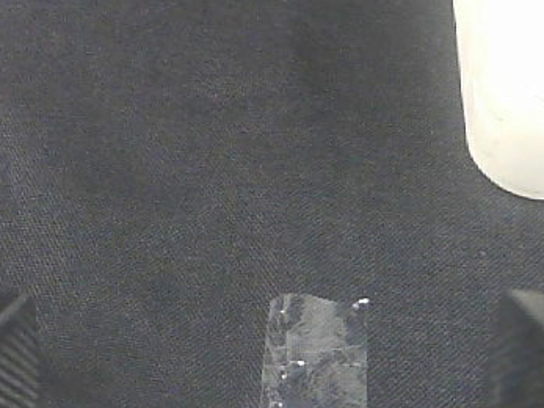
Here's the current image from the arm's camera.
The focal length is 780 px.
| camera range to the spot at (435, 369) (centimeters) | 34 |
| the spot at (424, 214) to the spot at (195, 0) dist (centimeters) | 18 |
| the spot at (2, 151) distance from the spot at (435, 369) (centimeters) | 23 |
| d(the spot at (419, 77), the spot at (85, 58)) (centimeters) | 18 |
